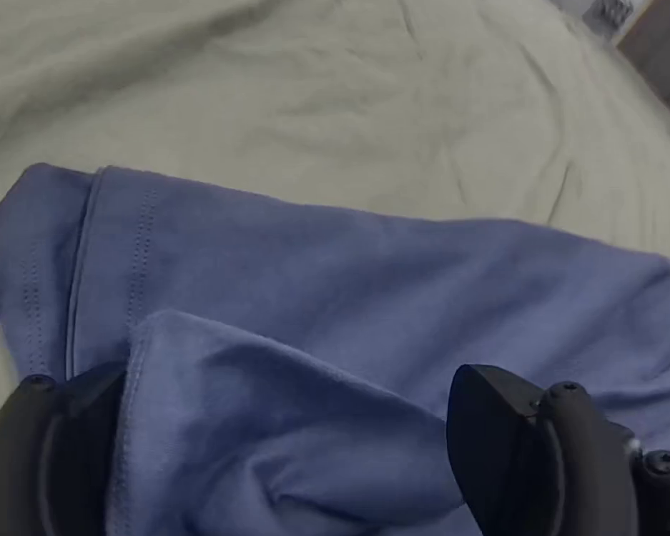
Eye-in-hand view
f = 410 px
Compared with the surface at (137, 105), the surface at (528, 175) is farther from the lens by 110 mm.
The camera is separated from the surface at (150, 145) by 143 mm.
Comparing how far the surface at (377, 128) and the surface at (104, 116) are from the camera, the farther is the surface at (377, 128).
